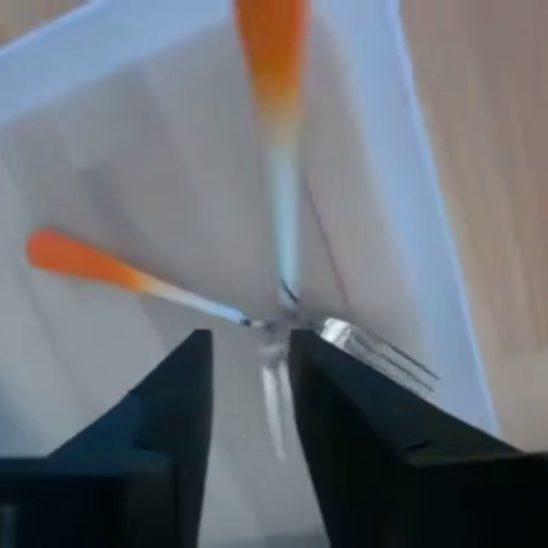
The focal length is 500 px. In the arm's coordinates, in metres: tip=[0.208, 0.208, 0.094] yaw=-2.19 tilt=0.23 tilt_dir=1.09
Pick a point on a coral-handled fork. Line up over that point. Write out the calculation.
Coral-handled fork: at (273, 181)
Spot straight below the gripper: (298, 228)
Gap right in the picture ≈ -0.010 m
Gap up in the picture ≈ 0.017 m
Picture right, in the arm's axes = (cos(yaw), sin(yaw)) = (cos(-2.19), sin(-2.19)) = (-0.580, -0.814)
Picture up, in the arm's axes = (-sin(yaw), cos(yaw)) = (0.814, -0.580)
Move = gap right × picture right + gap up × picture up = -0.010 × (-0.580, -0.814) + 0.017 × (0.814, -0.580) = (0.020, -0.002) m
Goal = tip + move = (0.208, 0.208) + (0.020, -0.002) = (0.228, 0.206) m
Distance to move = √(0.020² + (-0.002)²) = 0.02010 m
Lined up before moving (within 0.02 m)? 0.02010 ≥ 0.02, so no
